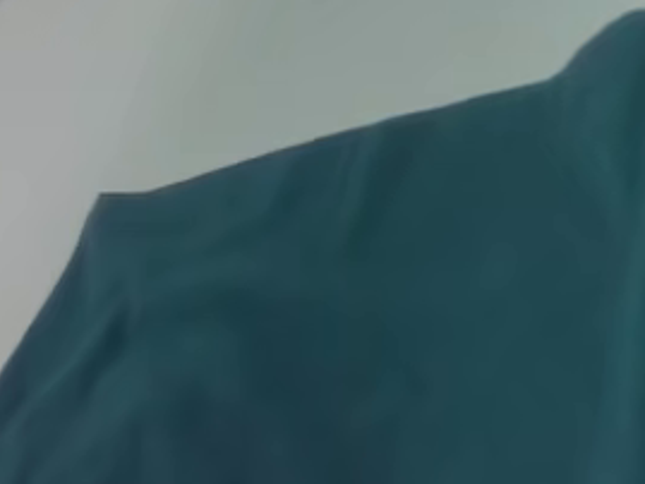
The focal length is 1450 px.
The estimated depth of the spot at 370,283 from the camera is 52.5 cm.
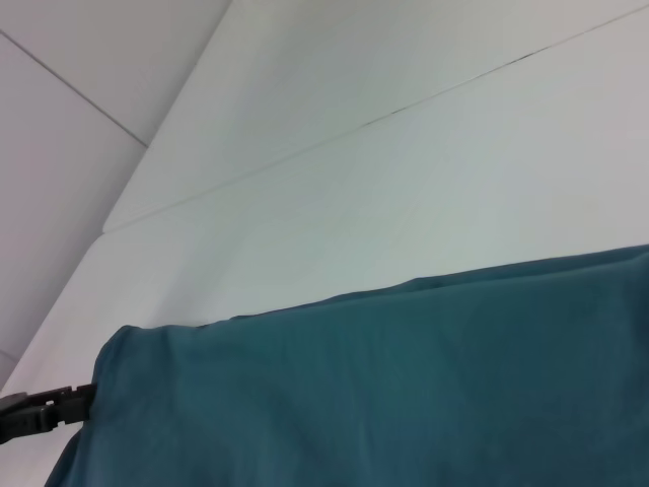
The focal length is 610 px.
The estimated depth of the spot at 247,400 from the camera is 40.6 cm.
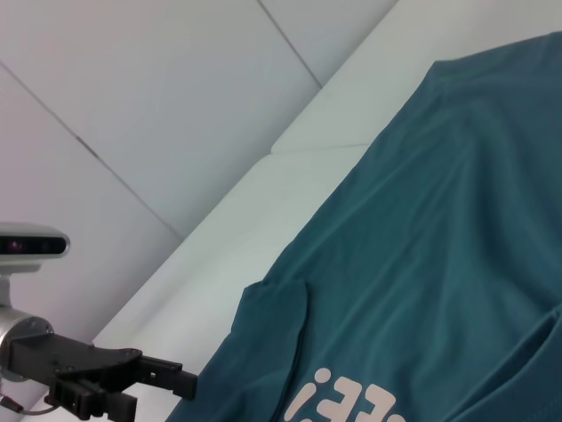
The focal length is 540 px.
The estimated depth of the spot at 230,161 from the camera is 99.1 cm.
